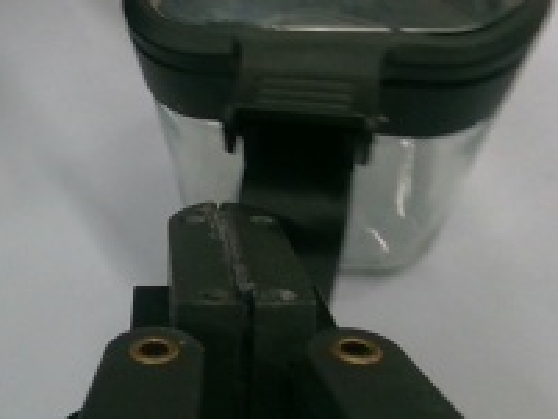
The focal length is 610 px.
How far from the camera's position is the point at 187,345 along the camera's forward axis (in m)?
0.070

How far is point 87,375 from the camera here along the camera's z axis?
0.532 ft

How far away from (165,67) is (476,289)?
0.354 ft

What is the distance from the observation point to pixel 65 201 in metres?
0.191

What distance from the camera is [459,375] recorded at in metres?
0.163

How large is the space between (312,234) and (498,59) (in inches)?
1.79

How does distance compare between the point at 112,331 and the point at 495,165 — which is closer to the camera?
the point at 112,331

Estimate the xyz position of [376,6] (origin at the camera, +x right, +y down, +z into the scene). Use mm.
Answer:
(17, -36, 114)

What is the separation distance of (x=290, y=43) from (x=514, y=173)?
0.360 ft

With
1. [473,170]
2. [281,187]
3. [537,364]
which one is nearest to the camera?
[281,187]

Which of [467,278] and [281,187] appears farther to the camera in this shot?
[467,278]

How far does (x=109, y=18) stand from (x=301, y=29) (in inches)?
5.89

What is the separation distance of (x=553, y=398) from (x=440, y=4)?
0.335 feet

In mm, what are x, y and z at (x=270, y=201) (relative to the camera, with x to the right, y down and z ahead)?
(-2, -1, 95)

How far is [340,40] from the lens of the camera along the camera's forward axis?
109 millimetres

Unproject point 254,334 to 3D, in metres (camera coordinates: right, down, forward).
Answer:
(-0.003, 0.016, 0.076)

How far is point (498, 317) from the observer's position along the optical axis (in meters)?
0.171

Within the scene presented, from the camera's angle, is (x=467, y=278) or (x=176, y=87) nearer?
(x=176, y=87)

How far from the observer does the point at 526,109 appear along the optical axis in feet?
0.673

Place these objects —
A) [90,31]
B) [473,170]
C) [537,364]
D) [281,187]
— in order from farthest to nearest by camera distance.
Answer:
[90,31], [473,170], [537,364], [281,187]

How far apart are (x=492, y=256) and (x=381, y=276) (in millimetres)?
31

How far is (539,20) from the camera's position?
0.371 feet

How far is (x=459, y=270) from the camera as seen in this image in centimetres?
17.8
